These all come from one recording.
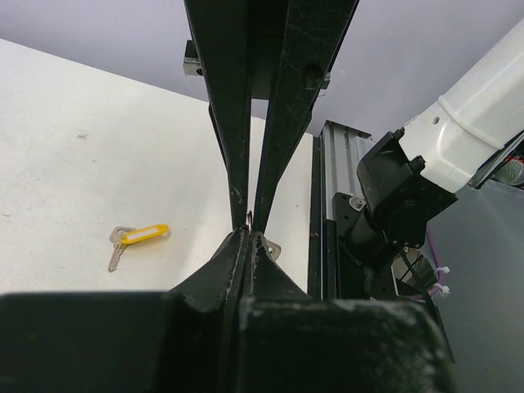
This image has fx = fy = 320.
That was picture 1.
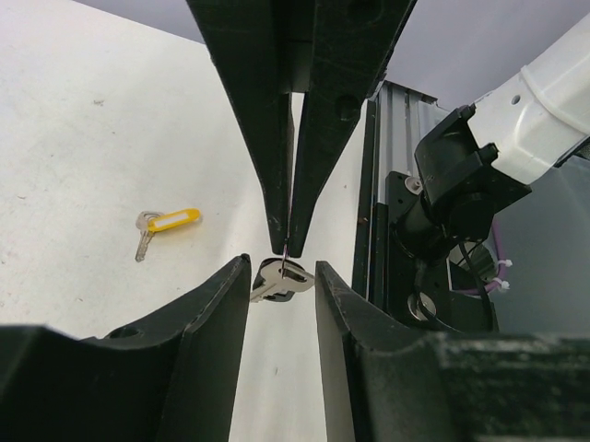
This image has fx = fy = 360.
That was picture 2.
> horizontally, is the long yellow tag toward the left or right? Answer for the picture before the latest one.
Left.
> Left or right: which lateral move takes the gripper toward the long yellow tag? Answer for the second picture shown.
Left.
